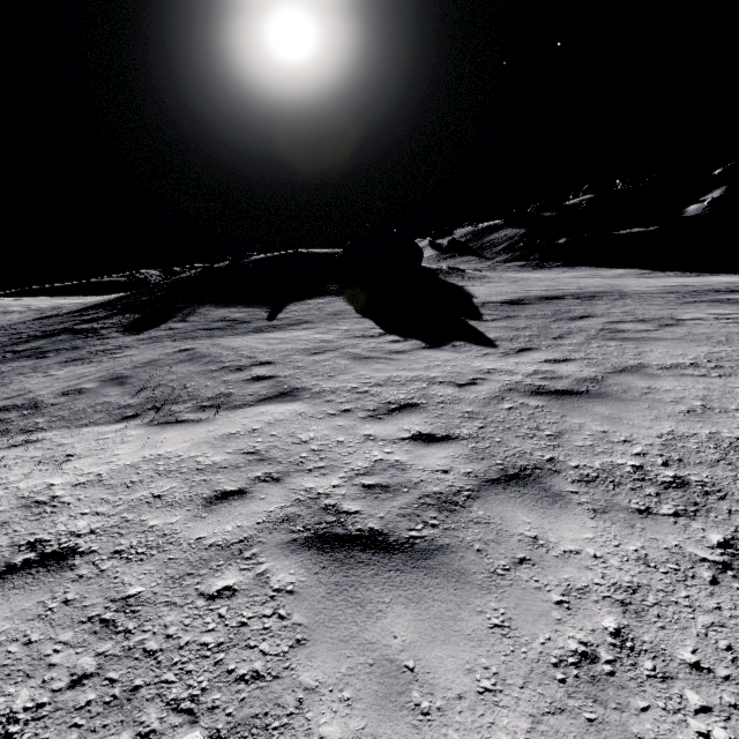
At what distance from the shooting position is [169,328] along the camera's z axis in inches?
598

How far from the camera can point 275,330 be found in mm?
13039

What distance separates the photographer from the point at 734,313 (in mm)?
9570

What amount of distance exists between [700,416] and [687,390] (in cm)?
94

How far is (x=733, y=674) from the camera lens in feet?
6.05

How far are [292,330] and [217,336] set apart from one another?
278 centimetres

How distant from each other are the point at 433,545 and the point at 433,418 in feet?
7.84

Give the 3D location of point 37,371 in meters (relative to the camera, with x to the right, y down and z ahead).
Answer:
(-10.38, 0.05, 11.55)

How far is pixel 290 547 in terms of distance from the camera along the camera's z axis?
2.79 metres

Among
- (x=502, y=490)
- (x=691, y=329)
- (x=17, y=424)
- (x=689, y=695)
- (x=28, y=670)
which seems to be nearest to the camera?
(x=689, y=695)

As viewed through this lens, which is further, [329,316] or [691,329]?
[329,316]

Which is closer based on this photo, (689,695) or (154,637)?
(689,695)

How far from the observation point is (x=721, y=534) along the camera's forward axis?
109 inches

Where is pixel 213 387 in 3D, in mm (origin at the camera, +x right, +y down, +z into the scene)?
(-3062, 350, 7230)

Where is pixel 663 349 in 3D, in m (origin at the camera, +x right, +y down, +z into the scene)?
(5.77, -0.40, 7.25)

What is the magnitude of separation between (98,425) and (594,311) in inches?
515

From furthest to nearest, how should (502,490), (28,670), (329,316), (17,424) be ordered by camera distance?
1. (329,316)
2. (17,424)
3. (502,490)
4. (28,670)

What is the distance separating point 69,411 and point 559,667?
8.47 meters

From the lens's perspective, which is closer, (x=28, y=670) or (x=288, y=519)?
(x=28, y=670)

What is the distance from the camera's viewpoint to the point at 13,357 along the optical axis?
46.3 ft

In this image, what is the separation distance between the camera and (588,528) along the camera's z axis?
2.90 m

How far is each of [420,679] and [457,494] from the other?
1.63 metres

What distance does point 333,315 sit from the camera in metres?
14.6
